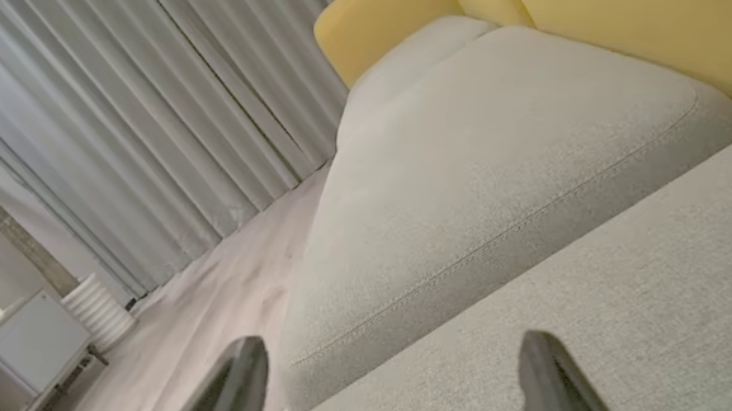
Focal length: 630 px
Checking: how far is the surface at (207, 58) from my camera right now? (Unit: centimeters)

Roughly 364.5 cm

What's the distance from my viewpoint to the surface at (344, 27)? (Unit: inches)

Roughly 114.9 in

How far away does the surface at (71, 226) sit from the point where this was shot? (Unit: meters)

Roughly 3.928 m

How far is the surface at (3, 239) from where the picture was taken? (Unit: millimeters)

Roughly 3432 mm

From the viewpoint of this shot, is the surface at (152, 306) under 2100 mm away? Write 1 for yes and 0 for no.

0

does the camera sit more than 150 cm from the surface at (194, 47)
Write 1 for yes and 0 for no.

1

